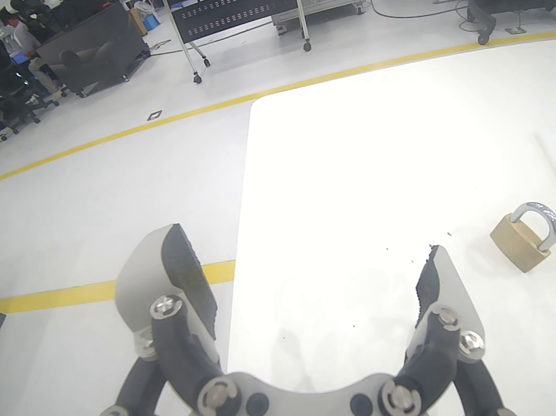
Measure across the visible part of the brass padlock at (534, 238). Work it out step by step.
Real size ≈ 4.7 cm
Edges: (510, 214), (550, 254)
Apparent size = √((550 - 510)² + (254 - 214)²) = 57 px
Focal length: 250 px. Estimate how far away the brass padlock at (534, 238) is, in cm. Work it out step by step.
Depth = focal length × real size / apparent size = 250 × 4.7 / 57 = 20.6 cm
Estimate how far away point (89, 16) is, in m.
2.62
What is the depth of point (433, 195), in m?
0.27
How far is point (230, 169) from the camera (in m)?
1.47
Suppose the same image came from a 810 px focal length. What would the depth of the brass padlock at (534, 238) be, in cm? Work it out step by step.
Depth = focal length × real size / apparent size = 810 × 4.7 / 57 = 66.8 cm
